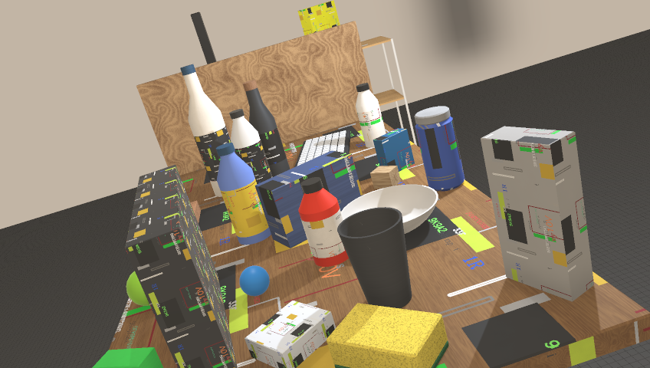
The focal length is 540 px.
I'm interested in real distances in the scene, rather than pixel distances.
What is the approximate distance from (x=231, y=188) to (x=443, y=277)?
0.401 meters

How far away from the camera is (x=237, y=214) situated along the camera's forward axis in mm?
938

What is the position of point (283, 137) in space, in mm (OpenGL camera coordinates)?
(-121, 134, -1576)

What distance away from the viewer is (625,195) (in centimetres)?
260.2

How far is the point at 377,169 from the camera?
104.1cm

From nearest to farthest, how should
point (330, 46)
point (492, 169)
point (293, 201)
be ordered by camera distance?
point (492, 169) → point (293, 201) → point (330, 46)

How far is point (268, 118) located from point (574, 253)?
796mm

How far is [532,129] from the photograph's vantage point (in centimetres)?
57.4

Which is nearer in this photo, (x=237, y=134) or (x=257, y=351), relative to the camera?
(x=257, y=351)

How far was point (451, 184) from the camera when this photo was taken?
3.050 ft

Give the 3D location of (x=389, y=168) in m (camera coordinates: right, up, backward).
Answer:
(0.123, 0.030, -1.030)

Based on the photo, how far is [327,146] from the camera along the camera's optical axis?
135.2 centimetres

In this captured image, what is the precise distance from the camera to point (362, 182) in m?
1.097

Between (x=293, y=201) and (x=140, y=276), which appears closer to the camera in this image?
(x=140, y=276)

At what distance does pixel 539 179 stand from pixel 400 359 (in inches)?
8.87

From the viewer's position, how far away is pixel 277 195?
34.11 inches

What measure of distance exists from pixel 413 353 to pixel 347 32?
1.165 metres
